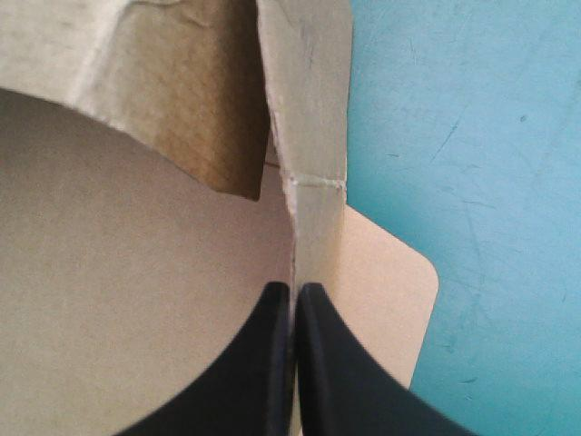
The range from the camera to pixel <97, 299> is 12 inches.
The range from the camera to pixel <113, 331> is 12 inches.
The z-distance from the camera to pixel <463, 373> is 11 inches.
